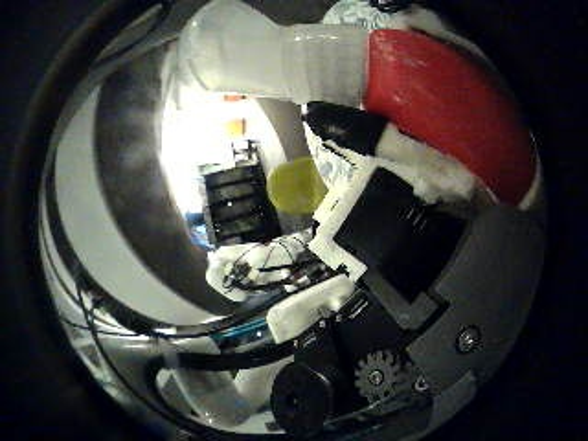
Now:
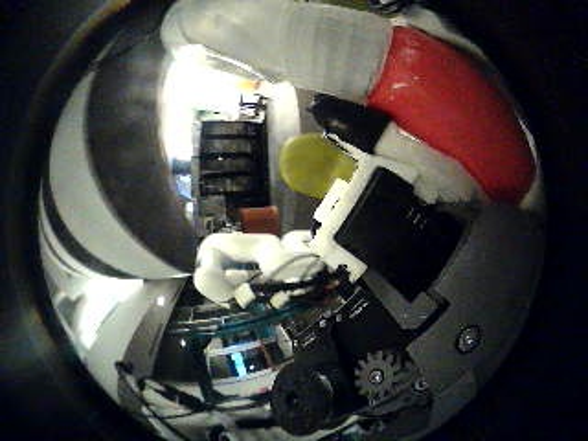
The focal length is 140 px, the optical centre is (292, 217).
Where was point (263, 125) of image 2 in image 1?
[259, 167]
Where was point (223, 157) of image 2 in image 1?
[230, 202]
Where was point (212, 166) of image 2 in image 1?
[222, 212]
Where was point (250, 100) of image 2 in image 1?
[241, 146]
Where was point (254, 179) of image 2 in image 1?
[263, 216]
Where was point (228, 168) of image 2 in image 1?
[237, 211]
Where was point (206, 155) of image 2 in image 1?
[215, 203]
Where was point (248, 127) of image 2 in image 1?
[246, 171]
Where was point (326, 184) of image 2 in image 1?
[313, 203]
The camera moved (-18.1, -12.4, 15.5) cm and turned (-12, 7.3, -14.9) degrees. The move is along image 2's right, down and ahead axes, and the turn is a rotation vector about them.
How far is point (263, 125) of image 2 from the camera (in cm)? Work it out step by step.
In image 1: (259, 167)
Lens distortion: too large to triangulate
Estimated depth ~ 330.6 cm
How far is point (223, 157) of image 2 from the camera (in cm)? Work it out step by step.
In image 1: (230, 202)
Lens distortion: too large to triangulate
Estimated depth ~ 310.1 cm
